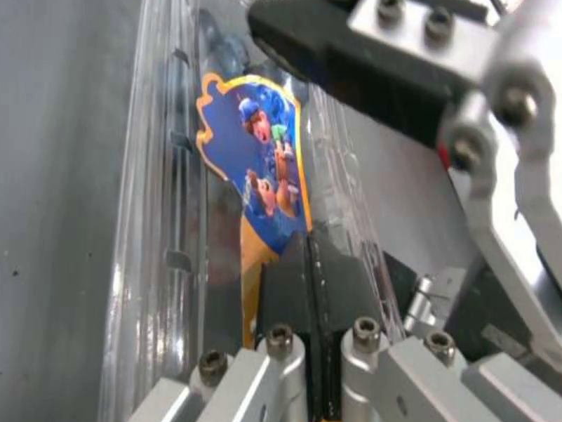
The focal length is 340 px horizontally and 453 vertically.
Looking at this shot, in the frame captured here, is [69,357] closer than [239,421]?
No

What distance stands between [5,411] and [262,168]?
10.0 centimetres

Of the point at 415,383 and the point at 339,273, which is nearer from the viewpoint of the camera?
the point at 415,383

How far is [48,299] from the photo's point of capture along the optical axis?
3.80 inches

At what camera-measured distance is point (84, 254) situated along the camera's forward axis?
0.108 m

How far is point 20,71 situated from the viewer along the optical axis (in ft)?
0.389

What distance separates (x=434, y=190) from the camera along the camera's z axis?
0.336m

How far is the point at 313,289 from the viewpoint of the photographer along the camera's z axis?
0.108 metres

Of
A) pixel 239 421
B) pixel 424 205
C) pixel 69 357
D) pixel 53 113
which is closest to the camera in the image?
pixel 239 421

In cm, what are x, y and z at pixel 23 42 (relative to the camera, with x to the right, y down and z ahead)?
(-9.4, -4.6, 12.3)

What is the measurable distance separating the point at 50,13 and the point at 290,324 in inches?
5.22

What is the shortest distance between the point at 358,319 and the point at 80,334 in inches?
3.16

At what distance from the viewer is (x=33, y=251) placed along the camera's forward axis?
0.099m

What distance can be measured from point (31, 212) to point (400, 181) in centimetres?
25.9

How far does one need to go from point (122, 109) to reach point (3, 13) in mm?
45

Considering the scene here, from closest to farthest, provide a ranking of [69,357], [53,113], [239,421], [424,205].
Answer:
[239,421] < [69,357] < [53,113] < [424,205]

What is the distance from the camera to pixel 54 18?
5.36 inches

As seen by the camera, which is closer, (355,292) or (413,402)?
(413,402)

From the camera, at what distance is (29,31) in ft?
0.416

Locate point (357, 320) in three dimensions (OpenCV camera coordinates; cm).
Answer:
(2.0, 2.2, 8.9)

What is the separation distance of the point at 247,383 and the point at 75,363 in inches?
2.18

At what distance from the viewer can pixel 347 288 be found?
10.6cm

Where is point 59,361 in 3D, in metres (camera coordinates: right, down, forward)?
(-0.061, 0.031, 0.092)
